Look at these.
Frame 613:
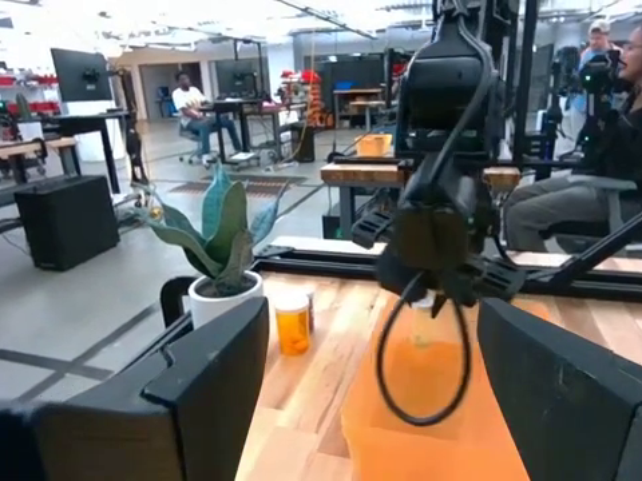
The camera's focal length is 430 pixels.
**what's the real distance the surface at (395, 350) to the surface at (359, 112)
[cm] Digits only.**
501

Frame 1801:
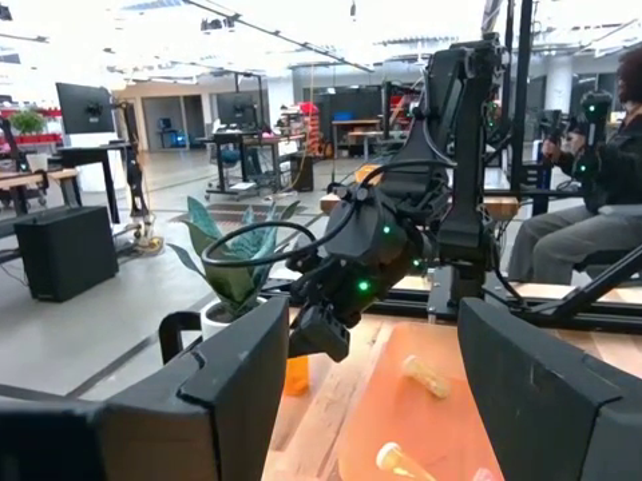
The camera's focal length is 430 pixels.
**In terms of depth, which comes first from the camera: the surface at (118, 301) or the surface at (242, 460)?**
surface at (242, 460)

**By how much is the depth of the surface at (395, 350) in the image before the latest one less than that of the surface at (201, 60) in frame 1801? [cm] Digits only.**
494

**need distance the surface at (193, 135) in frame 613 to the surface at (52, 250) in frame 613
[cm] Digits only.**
282

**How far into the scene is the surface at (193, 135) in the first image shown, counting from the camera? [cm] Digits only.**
569

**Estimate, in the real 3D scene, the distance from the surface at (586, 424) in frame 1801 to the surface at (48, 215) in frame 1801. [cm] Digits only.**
395

